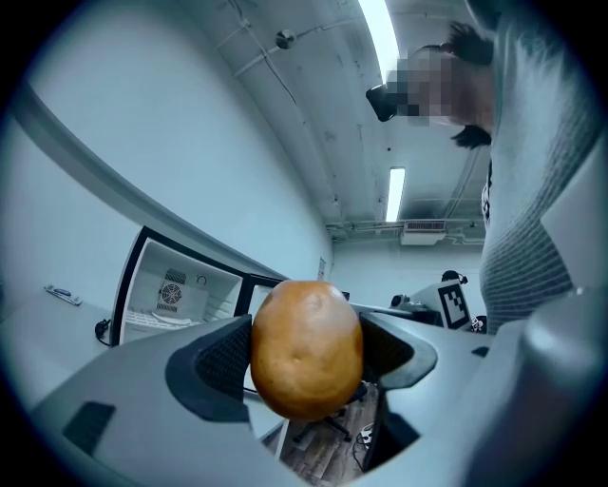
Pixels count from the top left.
The point at (188, 207) and the point at (296, 164): how much farther off is the second one? Something like 127 cm.
Am I right that the point at (436, 226) is closer to the camera than the point at (279, 260), or not? Yes or no? No
What's the camera's distance to the point at (335, 201)? Approximately 246 cm.
How far is the point at (388, 130) from me, looking through this camera? Around 152 cm.
